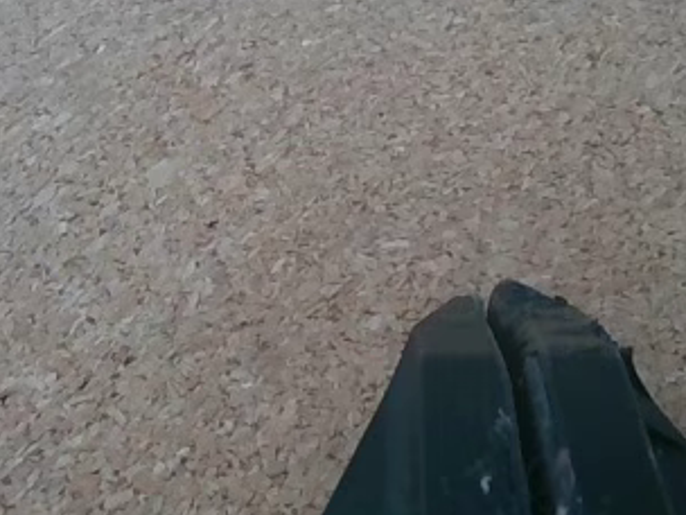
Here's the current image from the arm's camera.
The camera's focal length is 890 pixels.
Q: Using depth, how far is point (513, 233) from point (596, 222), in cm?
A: 1.1 centimetres.
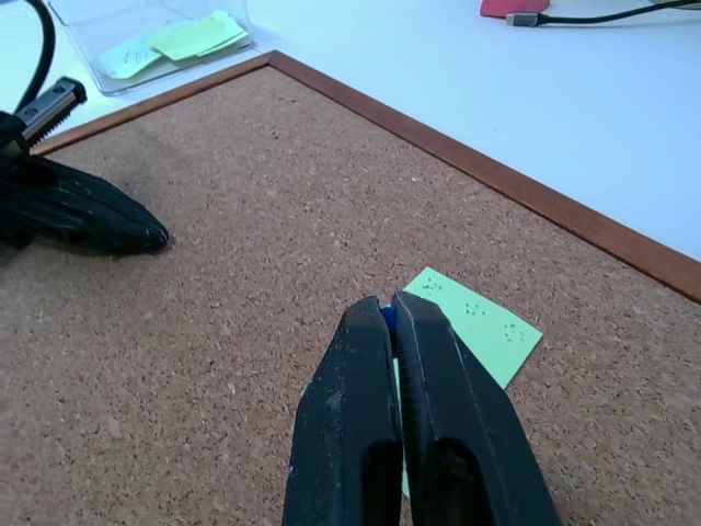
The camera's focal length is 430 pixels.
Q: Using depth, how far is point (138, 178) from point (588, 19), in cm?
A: 36.5 centimetres.
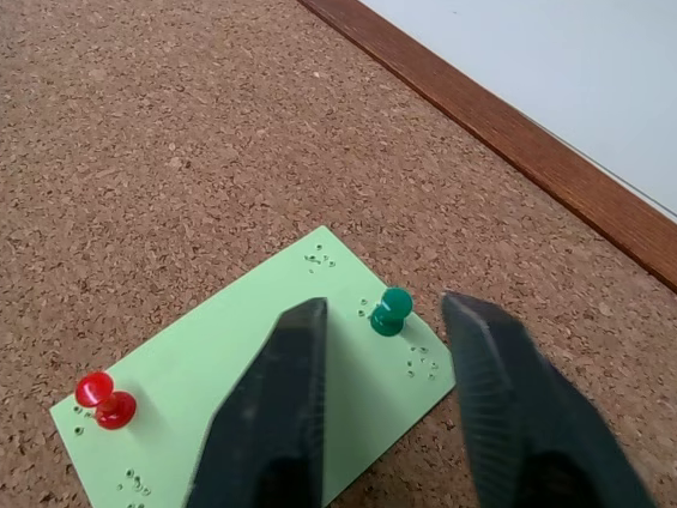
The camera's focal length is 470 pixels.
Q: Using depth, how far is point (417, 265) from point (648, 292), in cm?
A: 5.9 centimetres.
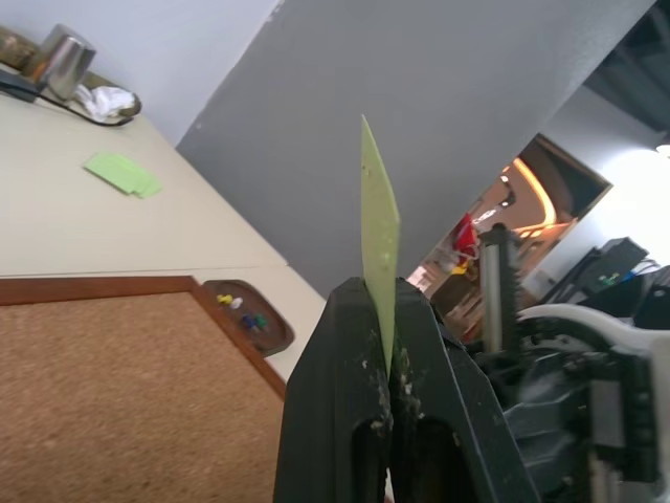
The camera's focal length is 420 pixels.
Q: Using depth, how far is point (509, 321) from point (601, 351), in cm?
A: 3.0 centimetres.
